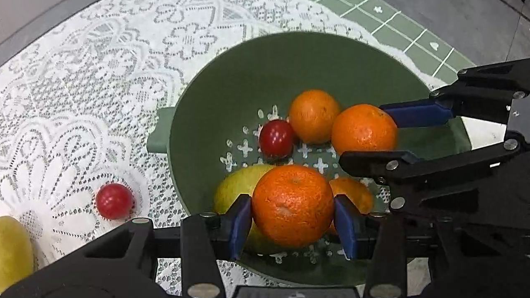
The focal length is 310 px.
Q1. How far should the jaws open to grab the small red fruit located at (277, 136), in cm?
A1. 3

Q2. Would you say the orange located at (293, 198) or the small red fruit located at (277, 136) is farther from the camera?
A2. small red fruit

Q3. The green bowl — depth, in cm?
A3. 23

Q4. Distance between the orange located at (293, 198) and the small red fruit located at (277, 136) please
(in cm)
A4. 12

